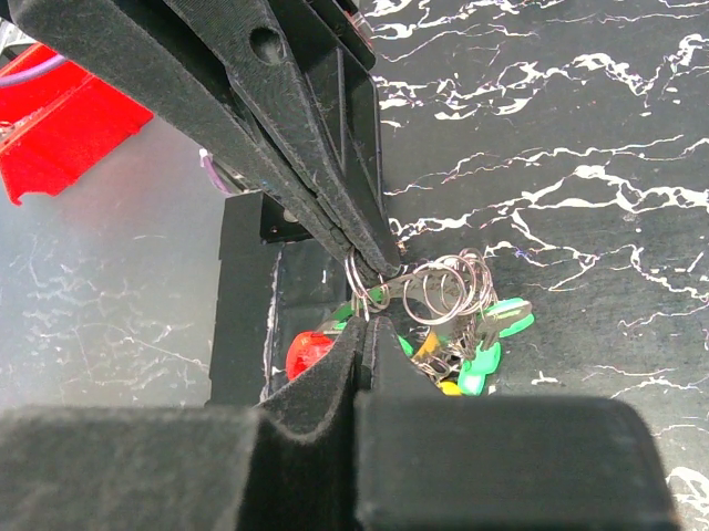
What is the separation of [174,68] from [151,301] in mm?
360

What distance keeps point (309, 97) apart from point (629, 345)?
265 millimetres

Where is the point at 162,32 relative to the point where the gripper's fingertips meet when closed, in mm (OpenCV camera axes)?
(-54, -79, -21)

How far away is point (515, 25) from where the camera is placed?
42.2cm

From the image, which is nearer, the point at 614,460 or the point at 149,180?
the point at 614,460

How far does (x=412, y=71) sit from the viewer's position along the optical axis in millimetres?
444

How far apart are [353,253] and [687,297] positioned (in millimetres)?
254

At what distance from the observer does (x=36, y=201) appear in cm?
57.1

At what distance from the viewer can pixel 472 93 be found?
16.19 inches

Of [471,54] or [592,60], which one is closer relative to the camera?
[592,60]

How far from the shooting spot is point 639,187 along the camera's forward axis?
0.329 meters

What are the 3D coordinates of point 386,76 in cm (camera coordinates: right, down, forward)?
(3.1, -17.8, 45.4)

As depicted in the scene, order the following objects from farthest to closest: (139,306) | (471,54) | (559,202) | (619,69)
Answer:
(139,306) > (471,54) > (619,69) > (559,202)

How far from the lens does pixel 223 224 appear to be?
455 millimetres

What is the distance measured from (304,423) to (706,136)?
38.2cm

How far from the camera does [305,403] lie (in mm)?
81

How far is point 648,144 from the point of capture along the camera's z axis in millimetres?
338

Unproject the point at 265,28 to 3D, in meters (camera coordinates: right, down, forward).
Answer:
(-0.023, -0.061, 0.126)

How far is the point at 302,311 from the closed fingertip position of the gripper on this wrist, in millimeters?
248

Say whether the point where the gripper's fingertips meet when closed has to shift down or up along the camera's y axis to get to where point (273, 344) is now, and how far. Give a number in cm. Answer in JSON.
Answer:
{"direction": "down", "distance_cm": 4.4}

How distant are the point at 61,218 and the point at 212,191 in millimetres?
193

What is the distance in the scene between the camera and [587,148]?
354 millimetres

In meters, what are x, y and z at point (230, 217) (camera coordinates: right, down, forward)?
(-0.113, -0.044, 0.454)

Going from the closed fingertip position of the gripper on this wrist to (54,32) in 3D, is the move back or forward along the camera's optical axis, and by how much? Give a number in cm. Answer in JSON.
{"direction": "back", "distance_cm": 2.9}

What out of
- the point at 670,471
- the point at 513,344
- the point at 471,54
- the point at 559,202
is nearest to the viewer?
the point at 670,471

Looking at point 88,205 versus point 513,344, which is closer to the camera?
point 513,344

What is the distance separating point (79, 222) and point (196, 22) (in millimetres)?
478
